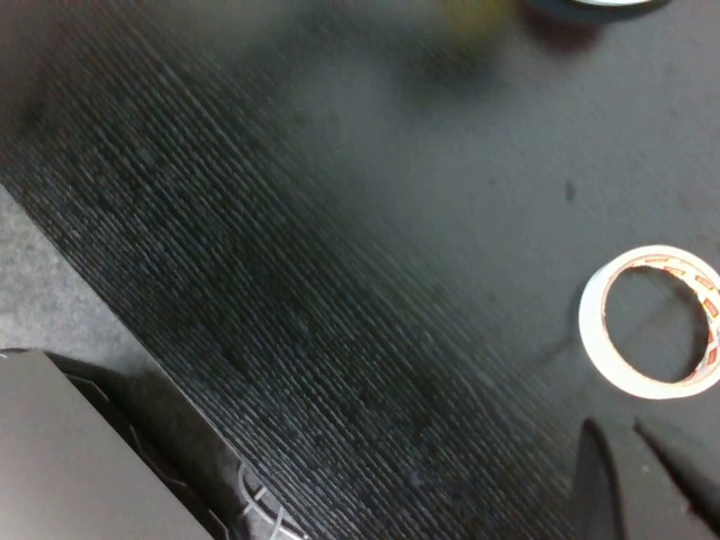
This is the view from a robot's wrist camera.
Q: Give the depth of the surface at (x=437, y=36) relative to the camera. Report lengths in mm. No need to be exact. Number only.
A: 444
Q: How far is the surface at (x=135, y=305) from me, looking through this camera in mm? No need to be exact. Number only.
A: 386
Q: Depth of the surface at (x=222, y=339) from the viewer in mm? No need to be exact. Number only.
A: 388
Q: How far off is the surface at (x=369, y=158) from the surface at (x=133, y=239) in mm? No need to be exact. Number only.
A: 149
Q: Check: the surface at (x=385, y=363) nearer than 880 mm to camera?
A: yes
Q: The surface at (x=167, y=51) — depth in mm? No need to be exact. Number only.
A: 420
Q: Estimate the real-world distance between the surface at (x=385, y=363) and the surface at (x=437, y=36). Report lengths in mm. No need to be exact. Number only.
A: 216
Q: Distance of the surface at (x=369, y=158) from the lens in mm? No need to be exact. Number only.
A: 420
